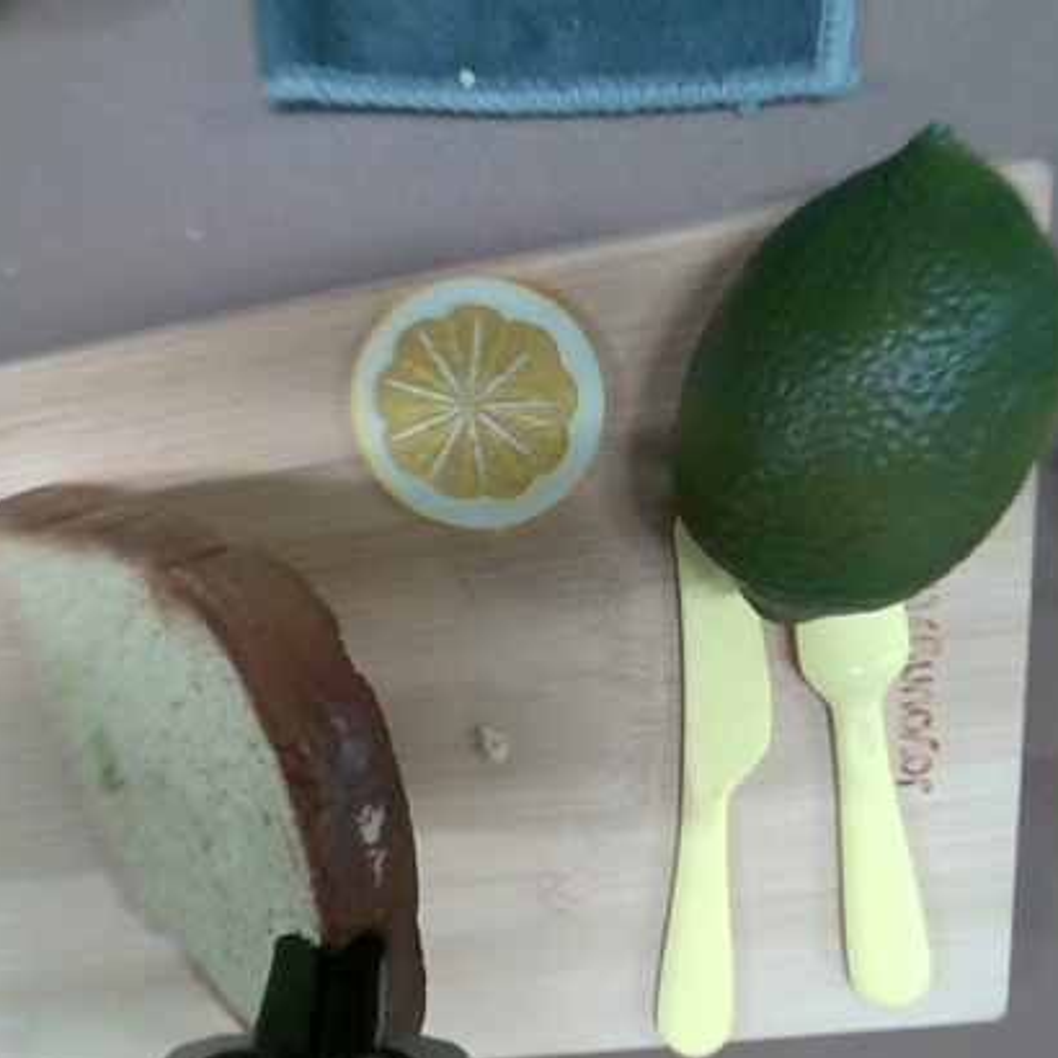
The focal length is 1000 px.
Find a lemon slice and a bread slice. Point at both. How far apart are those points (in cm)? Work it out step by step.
Lemon slice: at (476, 380), depth ≈ 23.0 cm
Bread slice: at (223, 723), depth ≈ 16.3 cm
Difference in the image plane ≈ 8.6 cm
Depth difference = 23.0 - 16.3 = 6.7 cm
Distance = √(difference in the image plane² + depth difference²) = √(8.6² + 6.7²) = 10.9 cm
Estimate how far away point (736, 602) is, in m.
0.248
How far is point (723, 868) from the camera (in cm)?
28.1
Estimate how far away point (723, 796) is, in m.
0.271
